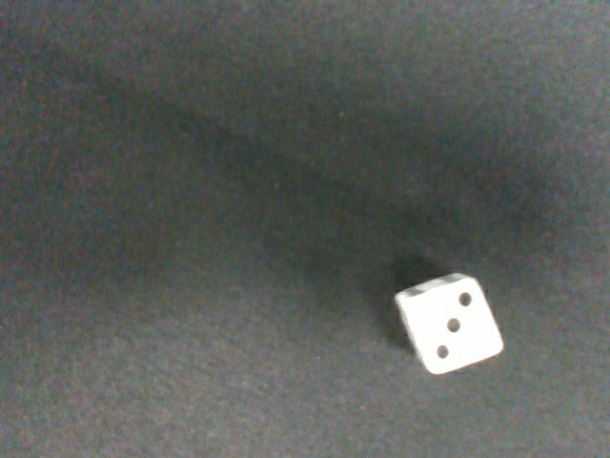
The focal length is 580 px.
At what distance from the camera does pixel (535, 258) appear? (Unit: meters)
0.133 m
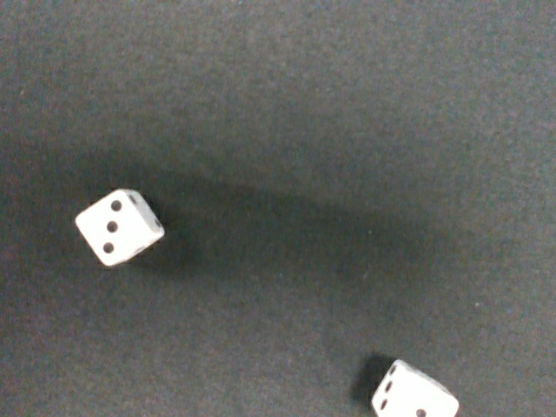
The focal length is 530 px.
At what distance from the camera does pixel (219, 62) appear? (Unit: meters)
0.159 m
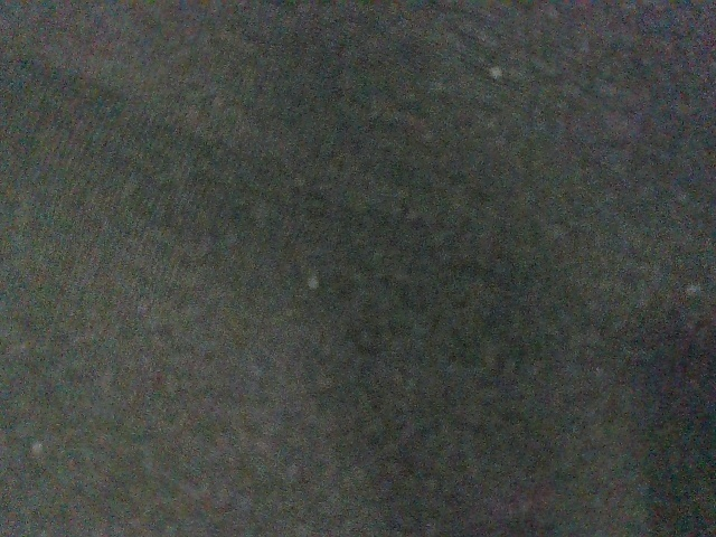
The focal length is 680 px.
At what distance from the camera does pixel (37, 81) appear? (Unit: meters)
0.057 m
